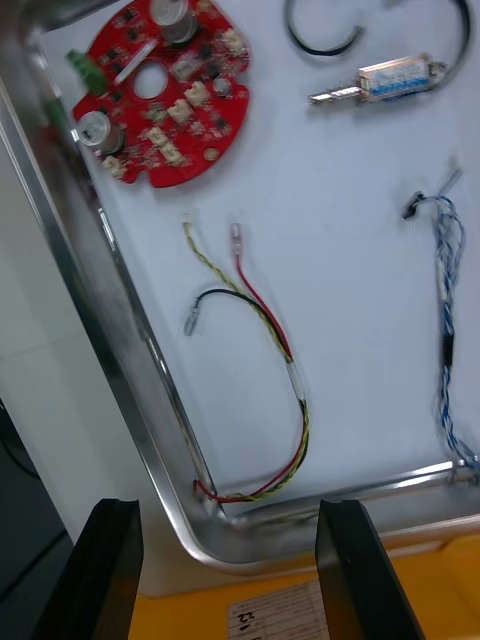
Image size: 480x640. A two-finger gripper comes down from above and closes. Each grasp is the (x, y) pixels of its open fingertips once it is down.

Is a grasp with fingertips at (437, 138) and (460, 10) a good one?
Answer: No

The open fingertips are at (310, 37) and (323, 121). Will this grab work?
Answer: No

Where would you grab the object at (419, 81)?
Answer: [[390, 37], [394, 125]]

